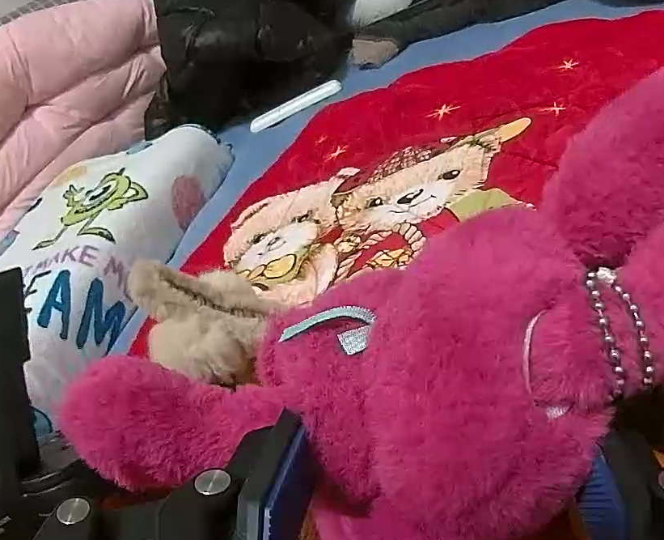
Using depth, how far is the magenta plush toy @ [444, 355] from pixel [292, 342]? Best guess: 4.0 centimeters.
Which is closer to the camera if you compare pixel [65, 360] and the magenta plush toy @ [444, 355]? The magenta plush toy @ [444, 355], it seems.
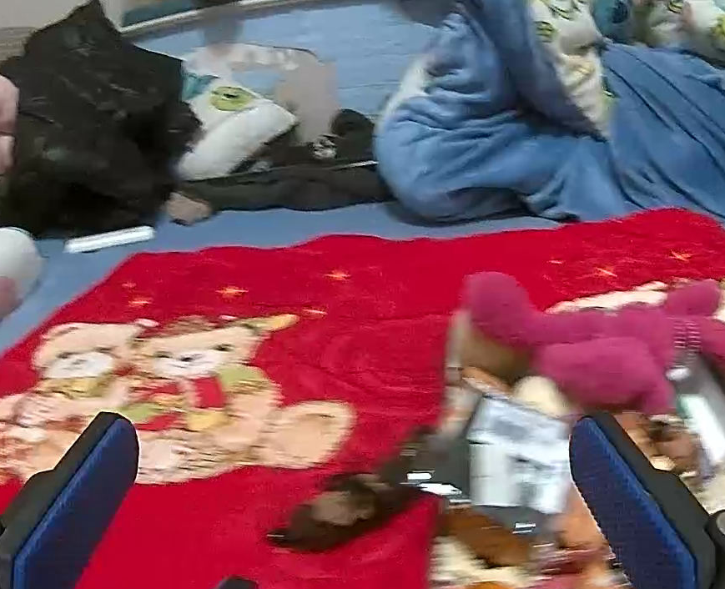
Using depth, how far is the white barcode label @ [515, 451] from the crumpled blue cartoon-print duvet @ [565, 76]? Best guess: 68.7 centimeters.
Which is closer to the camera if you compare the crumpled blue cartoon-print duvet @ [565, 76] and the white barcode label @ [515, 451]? The white barcode label, it seems.
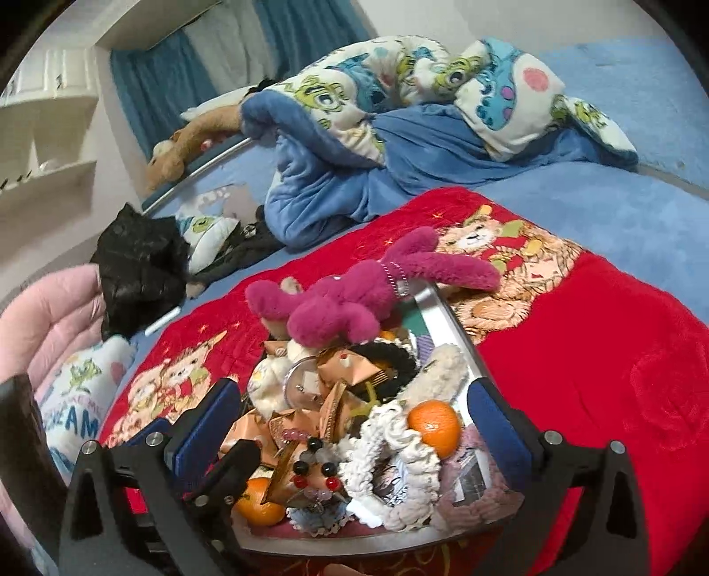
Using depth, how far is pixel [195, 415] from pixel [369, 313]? Best guess: 17.1 centimeters.
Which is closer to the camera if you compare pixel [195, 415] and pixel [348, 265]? Pixel [195, 415], it seems.
